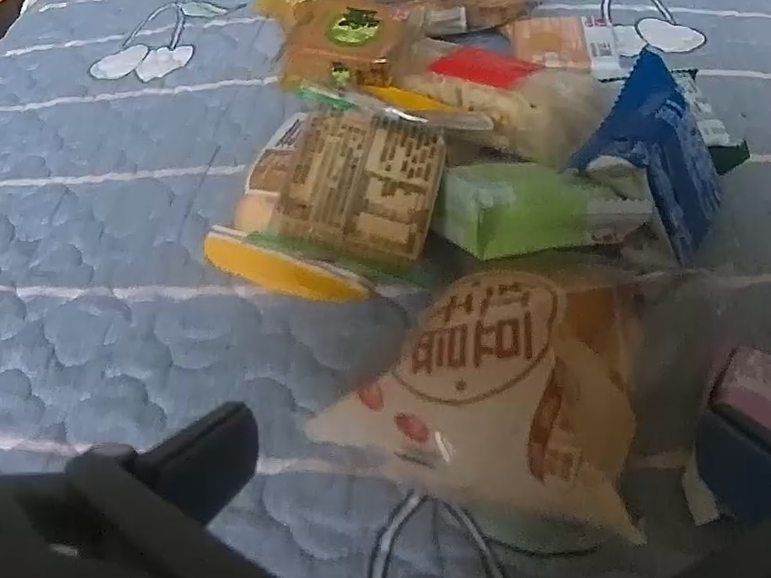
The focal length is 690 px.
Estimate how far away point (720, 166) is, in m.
0.24
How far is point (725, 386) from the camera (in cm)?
16.6
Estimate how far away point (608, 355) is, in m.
0.16
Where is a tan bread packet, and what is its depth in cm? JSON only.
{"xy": [509, 394], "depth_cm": 13.9}
